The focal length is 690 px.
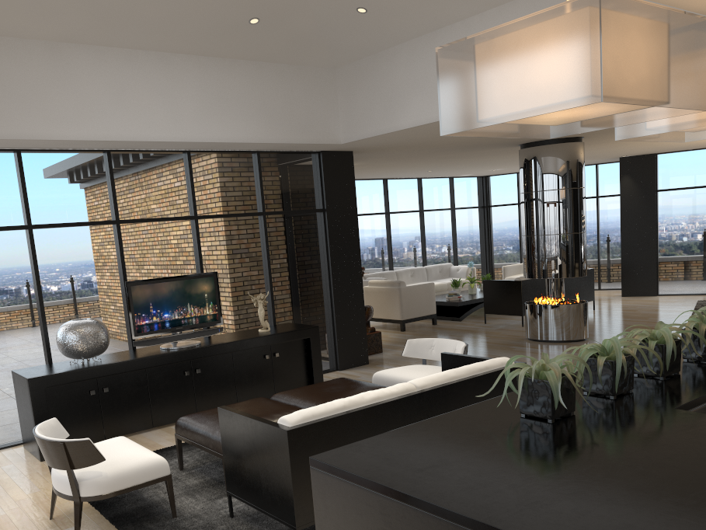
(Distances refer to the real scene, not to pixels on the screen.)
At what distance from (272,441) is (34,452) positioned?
10.8ft

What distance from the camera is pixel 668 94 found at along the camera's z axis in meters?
1.89

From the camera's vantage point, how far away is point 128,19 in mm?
6083

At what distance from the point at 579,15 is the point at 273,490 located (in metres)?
2.95

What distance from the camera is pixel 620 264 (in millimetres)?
14990

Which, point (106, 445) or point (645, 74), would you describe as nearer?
point (645, 74)

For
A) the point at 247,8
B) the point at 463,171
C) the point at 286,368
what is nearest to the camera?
the point at 247,8

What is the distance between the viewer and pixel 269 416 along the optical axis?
497 centimetres

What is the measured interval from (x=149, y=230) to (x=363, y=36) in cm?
294

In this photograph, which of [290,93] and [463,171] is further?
[463,171]

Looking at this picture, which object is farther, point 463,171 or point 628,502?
point 463,171

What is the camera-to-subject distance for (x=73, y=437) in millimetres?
6055

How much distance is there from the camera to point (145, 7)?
236 inches

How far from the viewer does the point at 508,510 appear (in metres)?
1.65

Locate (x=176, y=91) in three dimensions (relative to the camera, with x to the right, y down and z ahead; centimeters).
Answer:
(-169, -165, 679)

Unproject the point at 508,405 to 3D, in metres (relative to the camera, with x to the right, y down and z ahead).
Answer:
(0.60, 0.54, 2.61)

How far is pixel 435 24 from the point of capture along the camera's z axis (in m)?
6.60

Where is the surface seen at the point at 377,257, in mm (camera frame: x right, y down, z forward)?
(501, -143, 14366)

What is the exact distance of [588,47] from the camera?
172 cm

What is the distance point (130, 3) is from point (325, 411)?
3971 millimetres

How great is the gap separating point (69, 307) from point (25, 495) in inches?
86.5

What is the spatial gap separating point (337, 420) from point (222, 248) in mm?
4336

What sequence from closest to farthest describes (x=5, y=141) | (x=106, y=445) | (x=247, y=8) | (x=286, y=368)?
(x=106, y=445) → (x=5, y=141) → (x=247, y=8) → (x=286, y=368)
